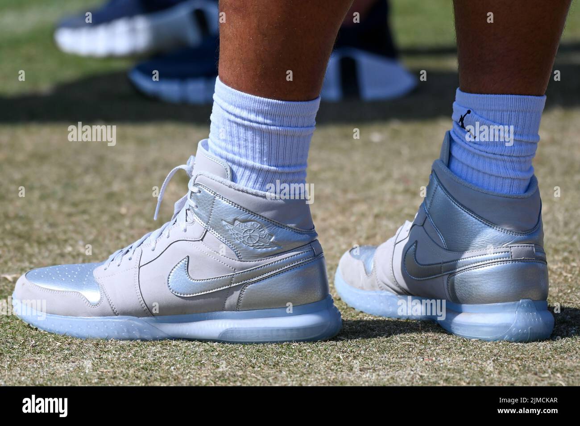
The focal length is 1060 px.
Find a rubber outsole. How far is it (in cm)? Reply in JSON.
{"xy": [200, 325], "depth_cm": 101.1}
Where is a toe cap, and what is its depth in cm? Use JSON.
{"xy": [63, 290], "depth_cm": 104.0}
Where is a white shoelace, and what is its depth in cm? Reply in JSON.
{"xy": [166, 226], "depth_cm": 102.5}
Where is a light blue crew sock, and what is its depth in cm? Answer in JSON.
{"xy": [261, 137], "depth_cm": 96.7}
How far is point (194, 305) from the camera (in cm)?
100.9
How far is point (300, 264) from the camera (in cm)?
99.7
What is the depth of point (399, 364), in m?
0.958
